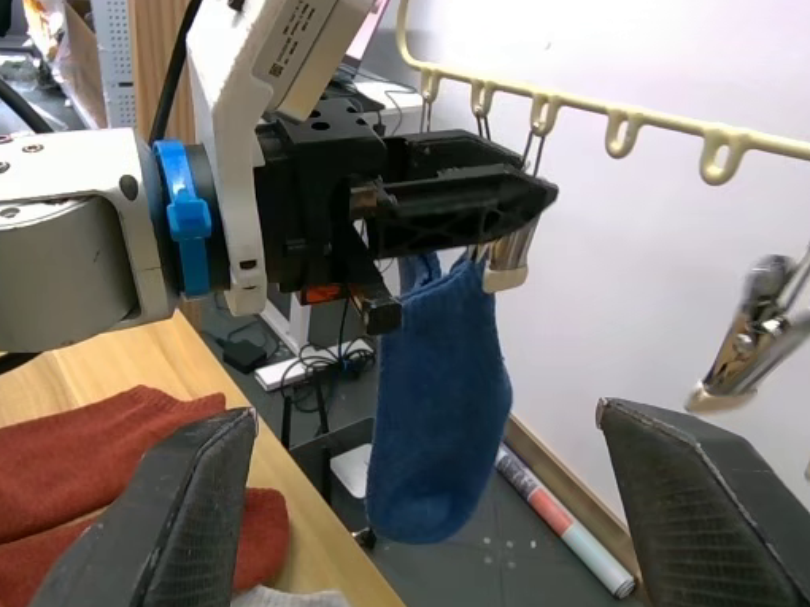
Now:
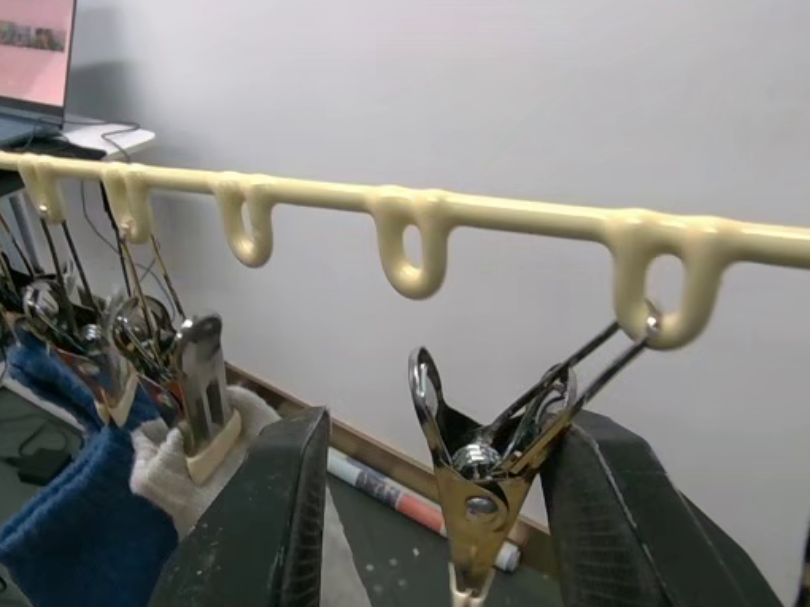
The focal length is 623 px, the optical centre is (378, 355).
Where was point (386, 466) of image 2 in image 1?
[530, 458]
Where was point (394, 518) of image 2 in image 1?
[523, 508]
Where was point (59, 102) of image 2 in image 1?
[359, 56]
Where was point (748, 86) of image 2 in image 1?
out of view
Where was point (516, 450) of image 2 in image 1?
moved
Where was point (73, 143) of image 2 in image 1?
[361, 93]
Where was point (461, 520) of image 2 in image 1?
moved
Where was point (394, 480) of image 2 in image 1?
[534, 474]
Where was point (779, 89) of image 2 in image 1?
out of view
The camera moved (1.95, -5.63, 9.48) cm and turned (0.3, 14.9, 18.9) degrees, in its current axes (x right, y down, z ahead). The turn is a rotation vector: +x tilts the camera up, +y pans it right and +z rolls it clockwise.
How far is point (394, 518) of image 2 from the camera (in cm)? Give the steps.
Match in image 1: (523, 508)
Lens distortion: small
Without the rotation = (523, 508) rotated by (-0.3, -14.9, -18.9) degrees = (402, 479)
Disparity in y = 479 − 518 = -39 px
Pixels from centre = 479 − 355 = 124 px
Depth = (focal length × move down − pixels from centre × move ahead) ÷ disparity = (623 × (-5.63) − 124 × 9.48) ÷ (-39) = (-3507.49 − 1175.52) ÷ (-39) = -4683.01 ÷ (-39) = 120.1 cm
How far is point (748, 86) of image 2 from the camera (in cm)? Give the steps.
Match in image 1: out of view, so can't triangulate
Depth by eye ≈ 62.6 cm
